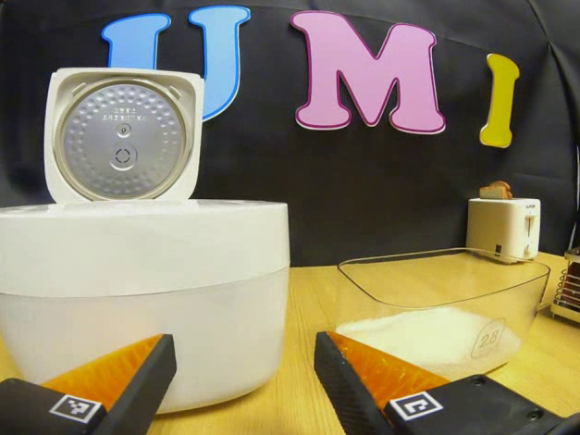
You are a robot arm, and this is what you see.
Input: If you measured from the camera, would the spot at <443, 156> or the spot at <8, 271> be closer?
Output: spot at <8, 271>
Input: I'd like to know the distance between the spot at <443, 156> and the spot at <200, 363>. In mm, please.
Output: 706
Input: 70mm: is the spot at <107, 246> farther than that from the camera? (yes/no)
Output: Yes
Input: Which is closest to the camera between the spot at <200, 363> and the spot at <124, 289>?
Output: spot at <124, 289>
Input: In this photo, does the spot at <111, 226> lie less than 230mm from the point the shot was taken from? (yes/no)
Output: Yes
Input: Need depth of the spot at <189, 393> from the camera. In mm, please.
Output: 160
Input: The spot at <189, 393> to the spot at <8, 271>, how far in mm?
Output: 144
